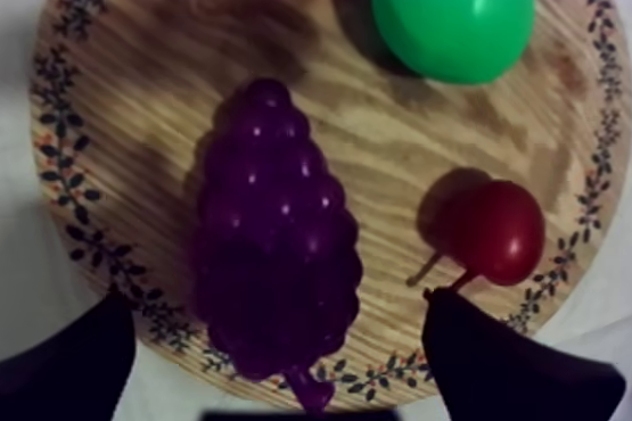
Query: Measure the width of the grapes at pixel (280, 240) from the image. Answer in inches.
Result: Something like 2.4 in.
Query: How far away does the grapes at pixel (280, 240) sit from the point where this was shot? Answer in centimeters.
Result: Looks like 15.6 cm.
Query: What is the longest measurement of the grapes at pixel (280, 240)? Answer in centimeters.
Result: I'd guess 10.8 cm.
